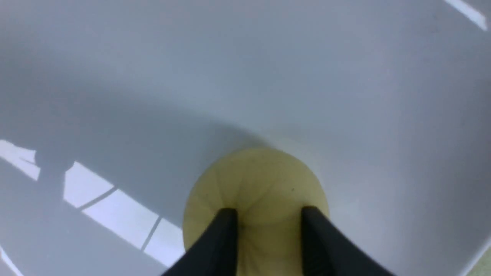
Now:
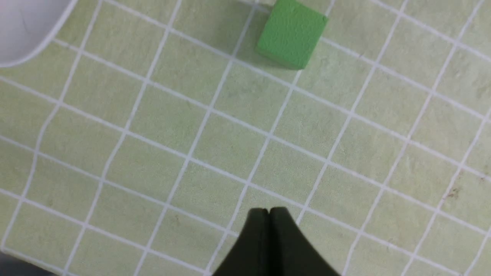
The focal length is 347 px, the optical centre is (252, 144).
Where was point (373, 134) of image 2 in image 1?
out of view
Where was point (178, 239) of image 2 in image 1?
out of view
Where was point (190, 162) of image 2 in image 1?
out of view
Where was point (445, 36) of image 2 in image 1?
out of view
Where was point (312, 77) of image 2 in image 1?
out of view
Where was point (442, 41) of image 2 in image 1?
out of view
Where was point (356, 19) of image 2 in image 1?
out of view
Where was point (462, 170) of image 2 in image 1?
out of view
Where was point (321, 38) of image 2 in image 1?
out of view
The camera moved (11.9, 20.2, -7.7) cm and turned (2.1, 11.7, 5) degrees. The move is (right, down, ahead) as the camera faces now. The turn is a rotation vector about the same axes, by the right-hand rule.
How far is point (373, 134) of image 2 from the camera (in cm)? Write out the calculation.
Match in image 1: out of view, so can't triangulate
Depth by eye ≈ 26.7 cm
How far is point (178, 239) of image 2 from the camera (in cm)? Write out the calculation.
Match in image 1: out of view, so can't triangulate
Depth by eye ≈ 27.0 cm
